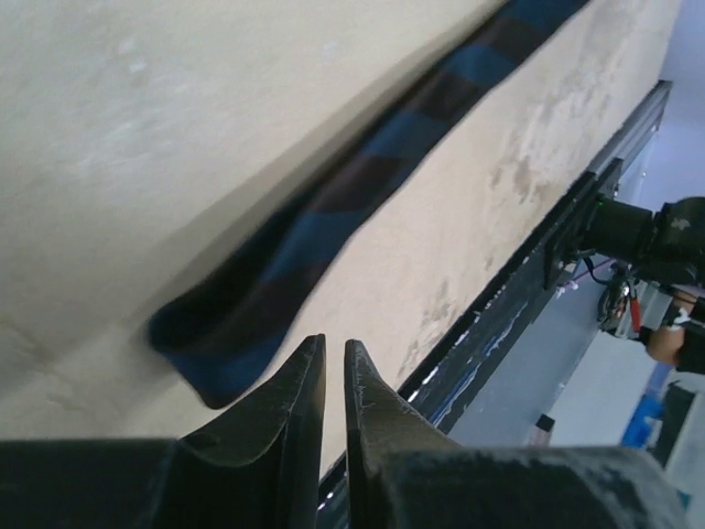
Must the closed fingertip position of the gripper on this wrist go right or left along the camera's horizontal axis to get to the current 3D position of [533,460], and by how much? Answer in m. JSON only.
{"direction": "right", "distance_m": 0.018}

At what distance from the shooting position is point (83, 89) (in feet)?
0.383

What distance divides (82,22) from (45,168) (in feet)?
0.117

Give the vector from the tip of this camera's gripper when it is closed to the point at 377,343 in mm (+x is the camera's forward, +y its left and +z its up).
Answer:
(139, -20, -22)

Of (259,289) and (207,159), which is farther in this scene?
(259,289)

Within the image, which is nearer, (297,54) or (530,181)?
(297,54)

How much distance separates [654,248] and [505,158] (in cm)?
25.0

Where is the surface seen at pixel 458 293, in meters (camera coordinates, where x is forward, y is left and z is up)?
(0.359, -0.080, -0.022)

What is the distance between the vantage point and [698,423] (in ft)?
8.677

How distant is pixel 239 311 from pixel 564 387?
997 mm

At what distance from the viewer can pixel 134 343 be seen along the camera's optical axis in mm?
157

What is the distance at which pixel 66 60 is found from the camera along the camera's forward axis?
0.112 meters

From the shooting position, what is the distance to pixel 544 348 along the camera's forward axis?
2.179 feet

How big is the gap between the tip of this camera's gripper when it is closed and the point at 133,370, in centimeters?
7.0

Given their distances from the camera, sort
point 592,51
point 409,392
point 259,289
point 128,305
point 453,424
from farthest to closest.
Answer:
1. point 453,424
2. point 592,51
3. point 409,392
4. point 259,289
5. point 128,305

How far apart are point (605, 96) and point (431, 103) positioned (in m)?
0.333

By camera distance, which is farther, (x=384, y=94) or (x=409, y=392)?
(x=409, y=392)

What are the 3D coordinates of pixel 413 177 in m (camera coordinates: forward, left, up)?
(0.249, -0.032, 0.045)

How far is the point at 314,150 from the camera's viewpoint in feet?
0.611

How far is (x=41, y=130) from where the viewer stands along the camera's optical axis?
0.113m

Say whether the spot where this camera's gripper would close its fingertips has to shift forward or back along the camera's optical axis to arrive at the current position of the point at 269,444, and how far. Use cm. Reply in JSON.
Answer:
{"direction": "back", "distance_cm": 7.8}

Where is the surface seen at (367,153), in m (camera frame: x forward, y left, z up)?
(0.203, -0.006, 0.047)

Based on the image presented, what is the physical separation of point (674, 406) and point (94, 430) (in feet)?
10.862

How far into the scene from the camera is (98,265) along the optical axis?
0.137 m

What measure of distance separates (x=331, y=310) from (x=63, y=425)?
0.400ft

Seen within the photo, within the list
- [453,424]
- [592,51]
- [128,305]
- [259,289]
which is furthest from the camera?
[453,424]

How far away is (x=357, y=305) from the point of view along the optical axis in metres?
0.254
